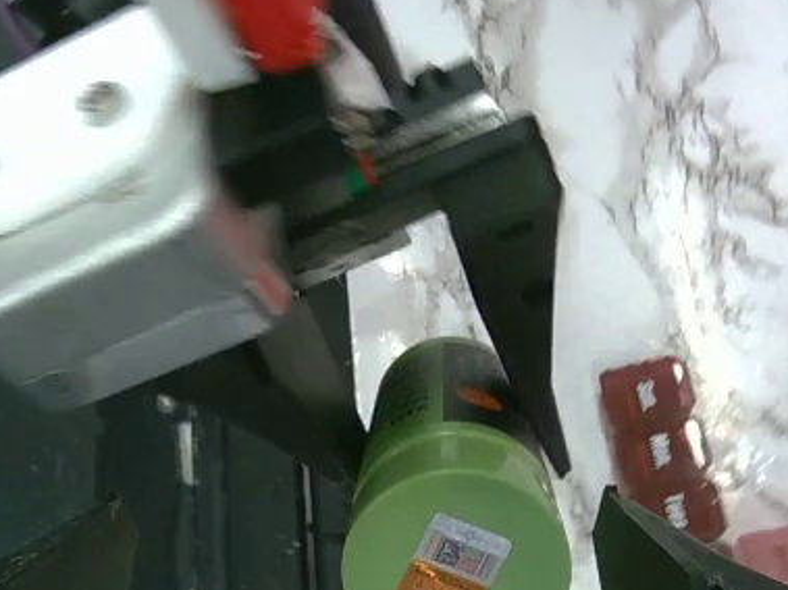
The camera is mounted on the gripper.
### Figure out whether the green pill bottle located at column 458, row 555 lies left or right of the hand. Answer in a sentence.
In the photo, the green pill bottle located at column 458, row 555 is found to the right of the gripper.

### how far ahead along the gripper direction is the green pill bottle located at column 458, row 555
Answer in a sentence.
Looking down the gripper's axis, the fingertips are behind the green pill bottle located at column 458, row 555 by 0.3 in.

